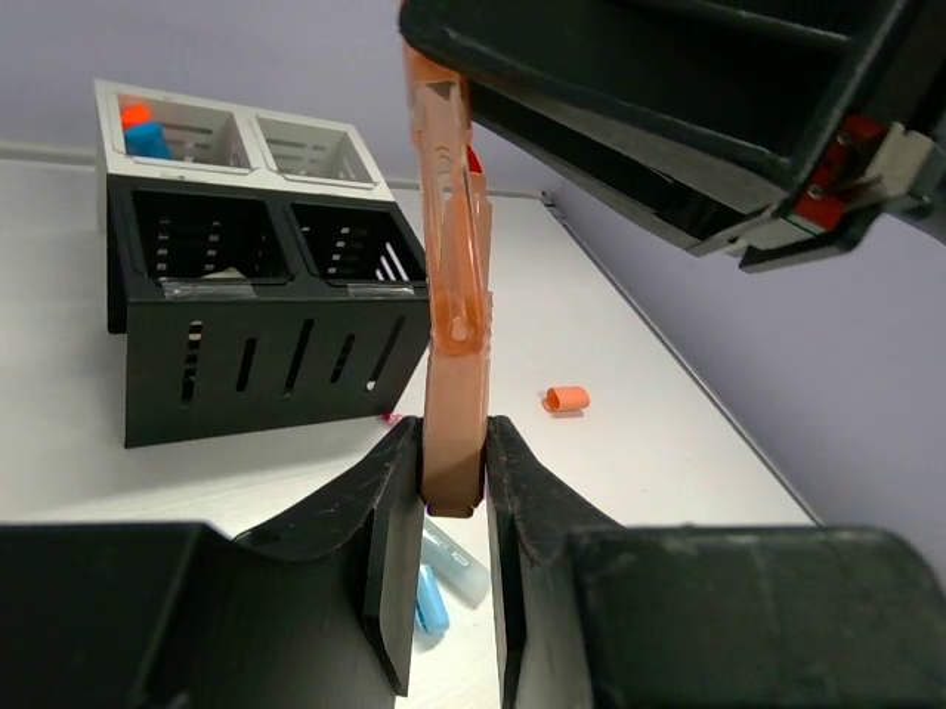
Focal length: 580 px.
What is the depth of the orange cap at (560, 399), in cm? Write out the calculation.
Physical size ≈ 4.3 cm
Edge pixels: (544, 399), (589, 399)
Size in pixels = 589 - 544 = 45 px
Depth = focal length · physical size / size in pixels = 580 · 4.3 / 45 = 55.4 cm
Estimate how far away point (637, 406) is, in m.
0.61
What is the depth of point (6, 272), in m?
0.41
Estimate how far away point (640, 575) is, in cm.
3.3
